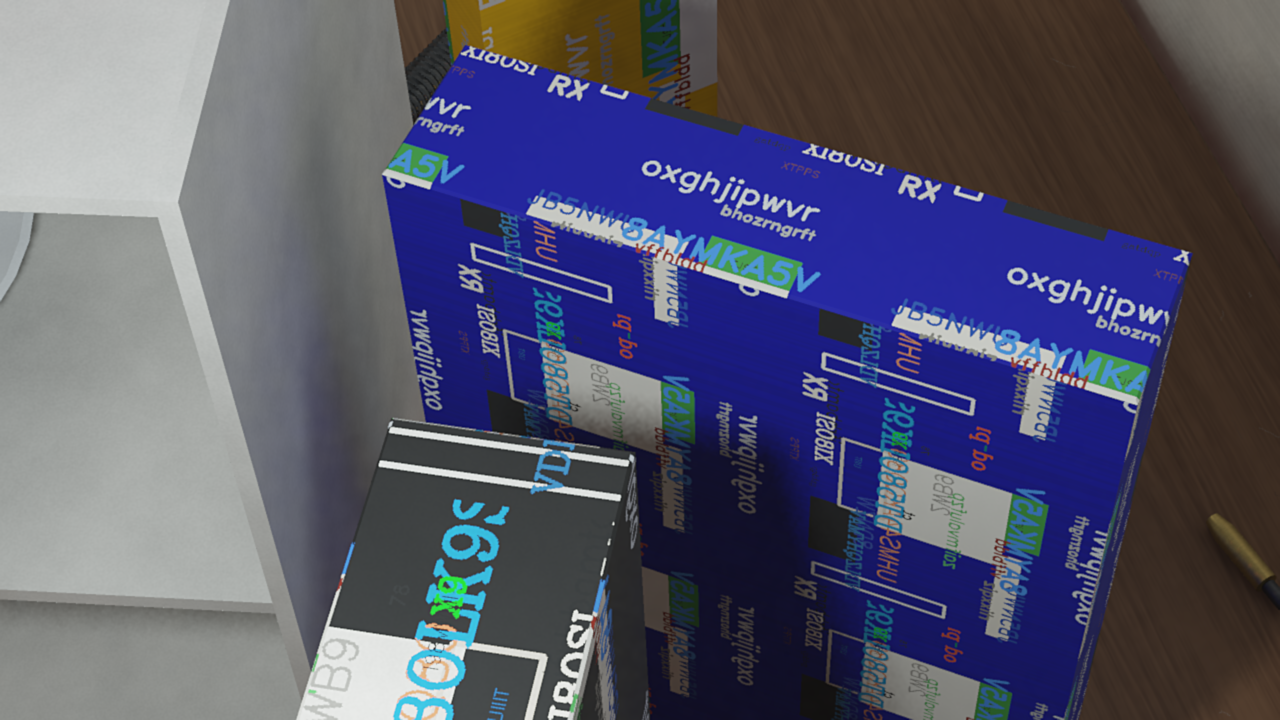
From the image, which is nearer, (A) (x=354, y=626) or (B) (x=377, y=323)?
(A) (x=354, y=626)

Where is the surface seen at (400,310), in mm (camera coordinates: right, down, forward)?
(-81, -17, 795)

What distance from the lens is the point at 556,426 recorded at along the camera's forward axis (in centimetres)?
68.0

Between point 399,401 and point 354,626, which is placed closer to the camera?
point 354,626

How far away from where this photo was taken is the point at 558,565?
0.510 metres

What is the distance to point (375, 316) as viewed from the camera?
2.460 feet

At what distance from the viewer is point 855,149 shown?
974 mm

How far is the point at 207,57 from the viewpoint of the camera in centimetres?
53.7

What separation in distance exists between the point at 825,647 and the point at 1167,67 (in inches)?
16.87

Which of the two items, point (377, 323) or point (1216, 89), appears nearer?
point (377, 323)

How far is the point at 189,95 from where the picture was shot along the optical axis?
53.0cm

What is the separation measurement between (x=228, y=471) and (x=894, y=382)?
0.198m

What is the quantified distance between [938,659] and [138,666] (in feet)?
0.973

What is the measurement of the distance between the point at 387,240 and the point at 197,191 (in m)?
0.239

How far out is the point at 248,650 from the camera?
830mm

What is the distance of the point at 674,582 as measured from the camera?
721mm

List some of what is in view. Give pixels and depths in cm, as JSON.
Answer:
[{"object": "plug", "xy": [1244, 557], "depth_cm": 84.0}]

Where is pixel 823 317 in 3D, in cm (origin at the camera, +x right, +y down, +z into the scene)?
(4.6, -1.1, 59.0)
